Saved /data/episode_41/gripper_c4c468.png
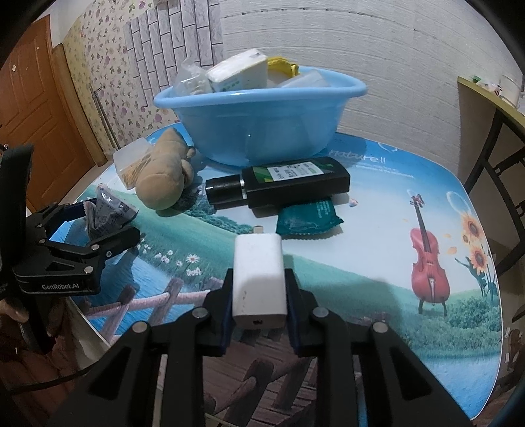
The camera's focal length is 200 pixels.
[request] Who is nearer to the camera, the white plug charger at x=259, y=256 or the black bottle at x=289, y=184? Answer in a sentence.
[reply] The white plug charger sits closer.
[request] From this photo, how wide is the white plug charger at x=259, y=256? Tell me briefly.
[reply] About 2.5 cm across.
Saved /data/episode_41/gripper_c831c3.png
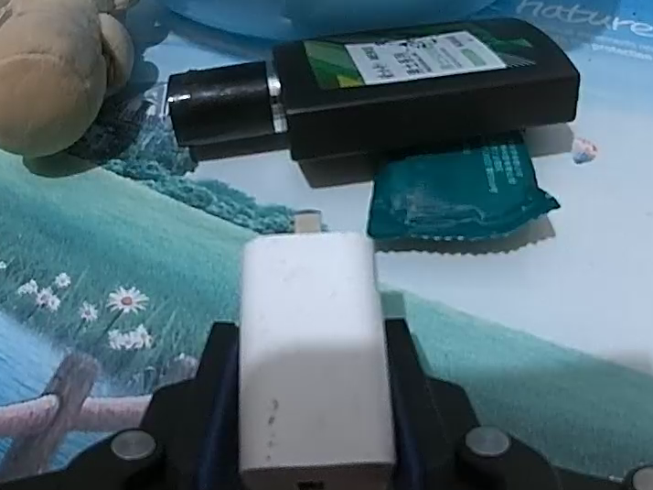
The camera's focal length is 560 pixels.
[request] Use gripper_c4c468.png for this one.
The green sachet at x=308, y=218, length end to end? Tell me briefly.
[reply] Somewhere around 4.9 cm.
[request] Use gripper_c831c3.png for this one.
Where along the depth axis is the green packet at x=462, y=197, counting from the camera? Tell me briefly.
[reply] About 14.8 cm from the camera.
